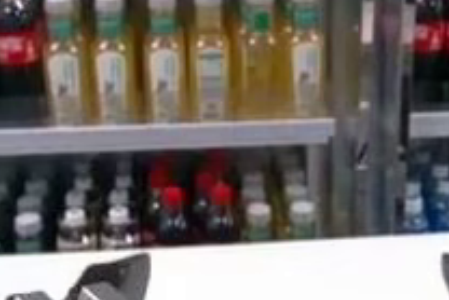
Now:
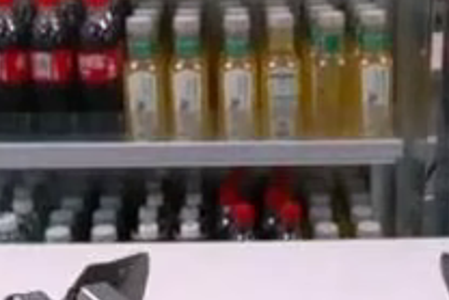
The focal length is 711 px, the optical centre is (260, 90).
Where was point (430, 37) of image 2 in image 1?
[361, 13]
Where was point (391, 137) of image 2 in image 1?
[324, 116]
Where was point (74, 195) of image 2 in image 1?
out of view
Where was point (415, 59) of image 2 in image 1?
[347, 36]
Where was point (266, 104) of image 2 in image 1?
[195, 85]
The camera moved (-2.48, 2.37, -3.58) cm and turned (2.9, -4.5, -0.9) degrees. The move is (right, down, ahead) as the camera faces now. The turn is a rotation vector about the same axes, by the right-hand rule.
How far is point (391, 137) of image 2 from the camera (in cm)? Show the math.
Match in image 1: (324, 116)
Lens distortion: small
Corrected for the turn = (324, 116) rotated by (-2.9, 4.5, 0.9) degrees = (380, 154)
Shift in y = 154 - 137 = 17 px
Pixels from centre = 154 - 90 = 64 px
Depth = (focal length * move down - pixels from centre * move ahead) / shift = (711 * 2.37 - 64 * (-3.58)) / 17 = (1685.07 - (-229.12)) / 17 = 1914.19 / 17 = 112.6 cm
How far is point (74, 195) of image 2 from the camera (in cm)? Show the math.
Match in image 1: out of view, so can't triangulate
Depth by eye: about 130.0 cm
